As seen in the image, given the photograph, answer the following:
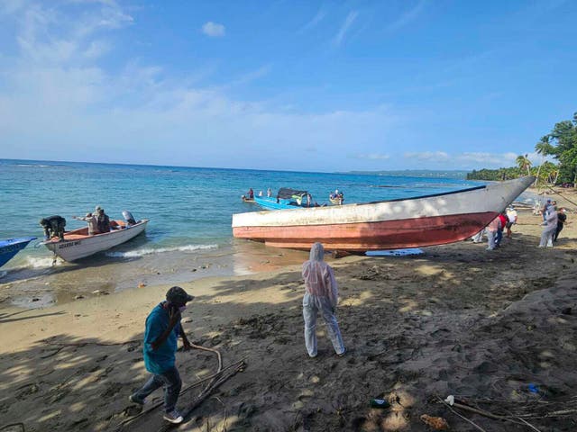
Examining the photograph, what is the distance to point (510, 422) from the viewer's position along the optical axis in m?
2.82

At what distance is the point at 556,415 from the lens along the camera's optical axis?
2793 mm

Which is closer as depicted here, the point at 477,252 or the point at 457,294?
the point at 457,294

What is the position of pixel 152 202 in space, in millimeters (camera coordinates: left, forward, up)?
(13486, 31234, 1389)

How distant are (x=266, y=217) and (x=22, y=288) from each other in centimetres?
828

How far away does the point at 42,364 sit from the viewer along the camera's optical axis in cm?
504

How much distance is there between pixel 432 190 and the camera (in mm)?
68625

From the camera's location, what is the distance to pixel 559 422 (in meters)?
2.73

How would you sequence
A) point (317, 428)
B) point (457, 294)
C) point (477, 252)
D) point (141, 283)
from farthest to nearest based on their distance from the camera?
point (477, 252)
point (141, 283)
point (457, 294)
point (317, 428)

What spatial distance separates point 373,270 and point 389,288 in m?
1.76

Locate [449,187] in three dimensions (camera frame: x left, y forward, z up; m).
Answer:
(-38.89, 75.94, 6.86)

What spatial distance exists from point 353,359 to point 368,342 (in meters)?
0.57

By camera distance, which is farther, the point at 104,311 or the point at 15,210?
the point at 15,210

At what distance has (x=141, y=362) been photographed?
477 centimetres

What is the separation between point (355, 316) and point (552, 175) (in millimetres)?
64587

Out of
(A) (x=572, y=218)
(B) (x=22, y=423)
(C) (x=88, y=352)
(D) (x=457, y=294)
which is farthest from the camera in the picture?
(A) (x=572, y=218)

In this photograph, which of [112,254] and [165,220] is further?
[165,220]

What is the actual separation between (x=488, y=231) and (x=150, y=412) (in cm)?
1234

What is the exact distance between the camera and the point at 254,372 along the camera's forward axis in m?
4.20

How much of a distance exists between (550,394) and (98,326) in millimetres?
7284

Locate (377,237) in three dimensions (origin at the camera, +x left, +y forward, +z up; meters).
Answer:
(-2.96, 10.48, -0.71)

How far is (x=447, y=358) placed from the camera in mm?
4039

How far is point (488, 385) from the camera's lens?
134 inches
